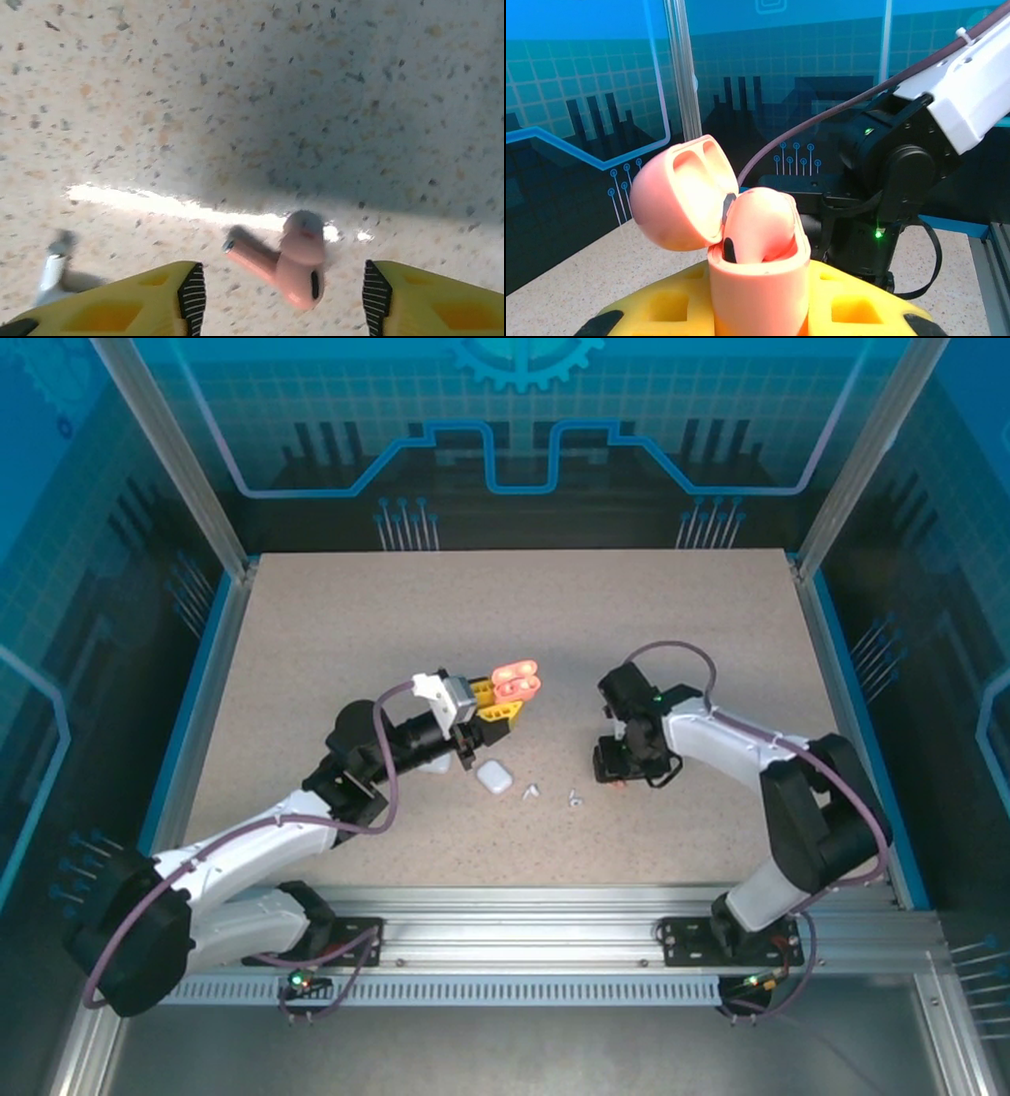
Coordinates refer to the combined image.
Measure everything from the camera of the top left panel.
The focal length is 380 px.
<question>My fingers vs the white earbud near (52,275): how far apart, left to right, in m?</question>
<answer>left: 0.077 metres</answer>
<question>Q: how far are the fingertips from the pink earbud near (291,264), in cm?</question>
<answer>about 2.3 centimetres</answer>
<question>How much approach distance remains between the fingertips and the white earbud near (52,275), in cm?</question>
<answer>about 2.3 centimetres</answer>
